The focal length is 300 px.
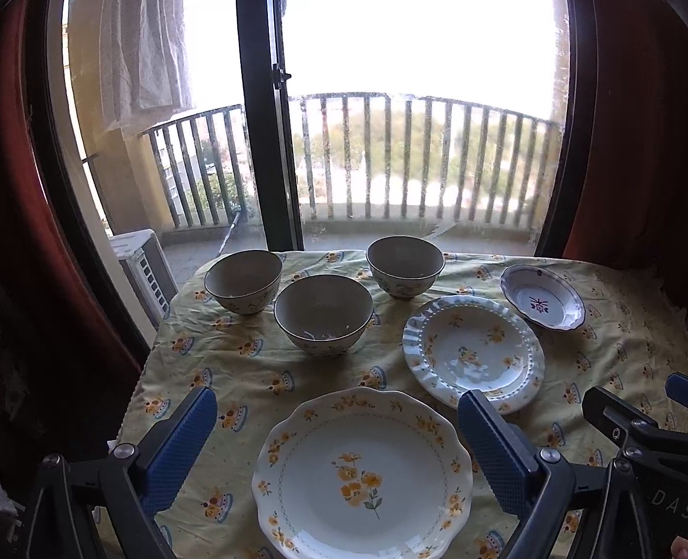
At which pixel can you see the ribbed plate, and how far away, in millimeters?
[473, 353], 387 millimeters

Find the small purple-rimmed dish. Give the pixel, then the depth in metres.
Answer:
[542, 303], 0.466 metres

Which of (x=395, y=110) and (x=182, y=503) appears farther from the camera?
(x=395, y=110)

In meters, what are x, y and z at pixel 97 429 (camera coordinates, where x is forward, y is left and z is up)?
(0.742, 0.951, -0.552)

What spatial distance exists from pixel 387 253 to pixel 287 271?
19.1cm

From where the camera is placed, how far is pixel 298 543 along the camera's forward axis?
0.190m

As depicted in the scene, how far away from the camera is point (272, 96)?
537mm

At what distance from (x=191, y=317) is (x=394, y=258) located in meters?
0.362

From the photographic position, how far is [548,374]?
35.1 cm

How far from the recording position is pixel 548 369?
357 mm

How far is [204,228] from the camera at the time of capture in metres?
2.317

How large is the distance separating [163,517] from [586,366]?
62.3 centimetres

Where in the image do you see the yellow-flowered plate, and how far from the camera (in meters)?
[363,480], 0.257 meters

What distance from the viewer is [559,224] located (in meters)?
0.696

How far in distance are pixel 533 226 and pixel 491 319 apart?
1.750 ft

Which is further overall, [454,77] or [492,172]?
[492,172]

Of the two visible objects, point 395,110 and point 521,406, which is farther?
point 395,110

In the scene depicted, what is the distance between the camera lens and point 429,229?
2.618 ft

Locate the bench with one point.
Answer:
[625, 334]

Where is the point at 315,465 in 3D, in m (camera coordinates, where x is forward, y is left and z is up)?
(0.270, 0.029, -0.194)

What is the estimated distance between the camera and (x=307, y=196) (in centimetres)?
76.1
